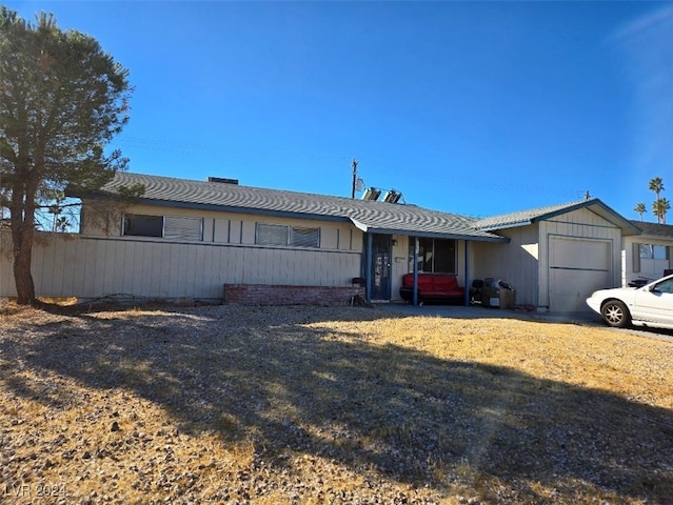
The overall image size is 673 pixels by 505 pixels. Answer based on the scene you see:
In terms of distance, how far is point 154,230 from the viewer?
10966 millimetres

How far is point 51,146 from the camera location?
838 centimetres

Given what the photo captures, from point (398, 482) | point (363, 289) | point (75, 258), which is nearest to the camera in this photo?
point (398, 482)

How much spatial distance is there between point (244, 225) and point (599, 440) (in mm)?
9894

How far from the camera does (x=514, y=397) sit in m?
4.23

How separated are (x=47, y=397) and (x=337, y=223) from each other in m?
9.63

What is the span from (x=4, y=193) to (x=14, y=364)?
197 inches

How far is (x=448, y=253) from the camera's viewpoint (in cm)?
1496

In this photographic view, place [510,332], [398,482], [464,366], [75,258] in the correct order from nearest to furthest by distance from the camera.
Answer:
[398,482]
[464,366]
[510,332]
[75,258]

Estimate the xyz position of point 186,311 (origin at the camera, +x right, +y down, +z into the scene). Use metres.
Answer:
(-3.09, 1.23, 8.92)

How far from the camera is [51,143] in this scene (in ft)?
27.4

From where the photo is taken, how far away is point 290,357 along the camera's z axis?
17.9ft

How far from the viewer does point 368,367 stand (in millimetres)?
5097

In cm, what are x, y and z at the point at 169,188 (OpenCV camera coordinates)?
(-484, -184, 1246)

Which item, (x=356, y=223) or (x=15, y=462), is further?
(x=356, y=223)

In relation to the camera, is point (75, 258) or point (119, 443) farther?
point (75, 258)

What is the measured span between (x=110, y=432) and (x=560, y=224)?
13169 millimetres

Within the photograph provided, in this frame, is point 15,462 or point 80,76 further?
point 80,76

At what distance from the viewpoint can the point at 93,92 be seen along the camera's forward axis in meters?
8.60

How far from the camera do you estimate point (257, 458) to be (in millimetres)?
2985

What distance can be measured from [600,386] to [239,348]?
4.33 meters

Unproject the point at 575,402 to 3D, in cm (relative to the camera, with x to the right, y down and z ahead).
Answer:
(232, 145, 417)

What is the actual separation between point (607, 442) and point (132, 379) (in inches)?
173
